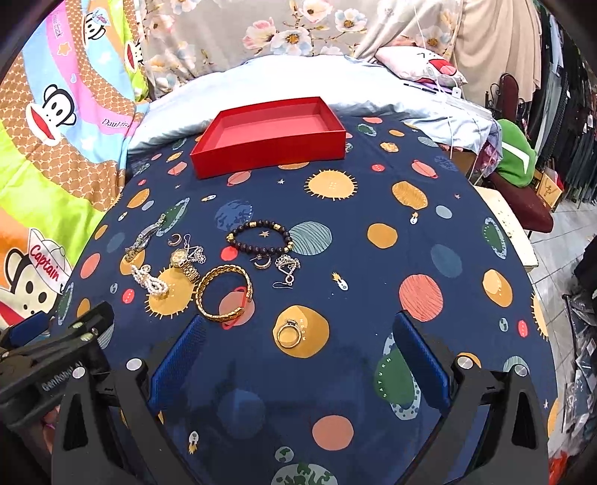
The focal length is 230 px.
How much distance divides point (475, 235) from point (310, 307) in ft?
0.744

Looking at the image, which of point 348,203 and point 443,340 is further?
point 348,203

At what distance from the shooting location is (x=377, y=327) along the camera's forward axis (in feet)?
0.590

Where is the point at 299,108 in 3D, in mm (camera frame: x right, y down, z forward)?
(-1, -333, 468)

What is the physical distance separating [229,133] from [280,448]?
1.792ft

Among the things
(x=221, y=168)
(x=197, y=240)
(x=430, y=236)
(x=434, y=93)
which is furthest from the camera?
(x=434, y=93)

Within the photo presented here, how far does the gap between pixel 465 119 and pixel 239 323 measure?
31.08 inches

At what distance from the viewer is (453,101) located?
528 mm

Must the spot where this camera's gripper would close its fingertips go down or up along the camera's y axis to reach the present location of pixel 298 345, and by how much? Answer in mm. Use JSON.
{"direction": "down", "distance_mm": 40}

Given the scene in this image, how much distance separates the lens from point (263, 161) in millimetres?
328

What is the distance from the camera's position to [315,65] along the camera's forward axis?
2.796ft

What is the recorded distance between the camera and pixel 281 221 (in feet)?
0.874

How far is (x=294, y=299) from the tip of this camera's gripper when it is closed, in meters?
0.076

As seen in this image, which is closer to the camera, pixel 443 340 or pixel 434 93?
pixel 443 340

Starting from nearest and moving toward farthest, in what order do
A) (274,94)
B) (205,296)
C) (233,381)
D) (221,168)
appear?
(233,381) → (205,296) → (221,168) → (274,94)

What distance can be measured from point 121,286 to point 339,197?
299 millimetres

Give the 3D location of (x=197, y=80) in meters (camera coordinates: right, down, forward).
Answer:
(-0.523, -0.873, 0.860)

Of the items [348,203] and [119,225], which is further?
[119,225]

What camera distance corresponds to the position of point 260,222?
262mm

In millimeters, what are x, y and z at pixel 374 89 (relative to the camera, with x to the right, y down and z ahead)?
(231, -502, 564)

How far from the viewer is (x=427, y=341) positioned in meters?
0.081

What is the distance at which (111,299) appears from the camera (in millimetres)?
212

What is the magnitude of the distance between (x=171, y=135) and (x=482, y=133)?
0.932 metres

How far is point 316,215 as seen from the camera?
0.267 metres

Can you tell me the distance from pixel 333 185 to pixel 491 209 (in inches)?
28.27

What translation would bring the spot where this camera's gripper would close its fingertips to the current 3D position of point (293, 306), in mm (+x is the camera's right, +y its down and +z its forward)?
(-6, 12, 71)

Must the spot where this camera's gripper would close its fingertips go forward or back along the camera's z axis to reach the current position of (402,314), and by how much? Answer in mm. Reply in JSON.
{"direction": "back", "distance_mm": 24}
